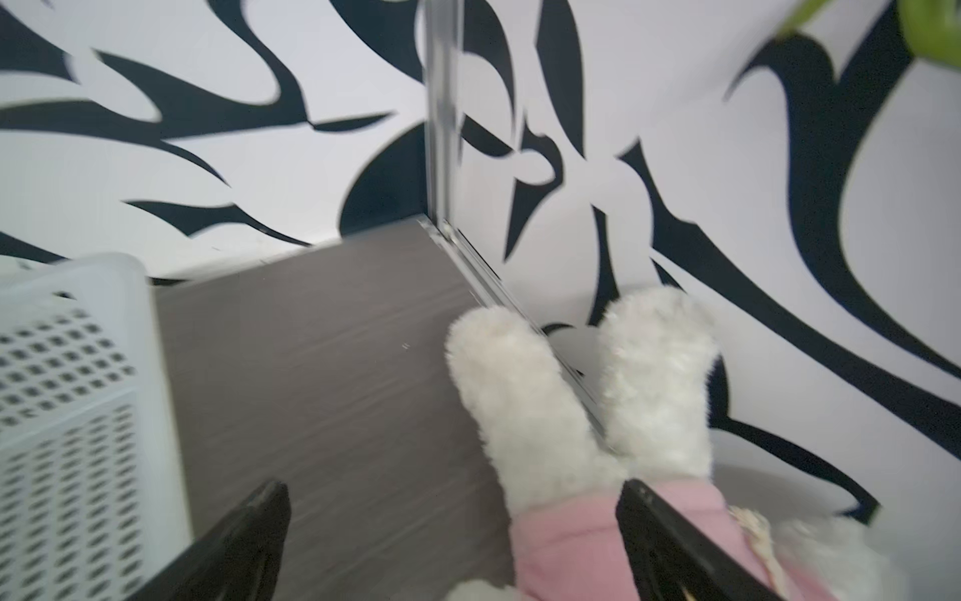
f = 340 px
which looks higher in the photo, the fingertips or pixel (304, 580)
The fingertips are higher in the photo.
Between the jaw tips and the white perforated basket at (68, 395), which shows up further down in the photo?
The jaw tips are further down in the photo.
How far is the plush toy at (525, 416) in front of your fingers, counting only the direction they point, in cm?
Roughly 8.6 cm ahead of the tips.
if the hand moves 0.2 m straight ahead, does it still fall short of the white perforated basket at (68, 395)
no
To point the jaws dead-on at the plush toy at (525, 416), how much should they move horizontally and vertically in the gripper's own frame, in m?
To line the gripper up with the plush toy at (525, 416) in its own frame, it should move 0.035 m to the right and 0.055 m down.
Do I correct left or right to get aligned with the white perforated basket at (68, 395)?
Left, no doubt.
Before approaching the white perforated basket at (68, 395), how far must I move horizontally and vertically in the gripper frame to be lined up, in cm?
It's 30.1 cm to the left and 8.4 cm down in the gripper's frame.
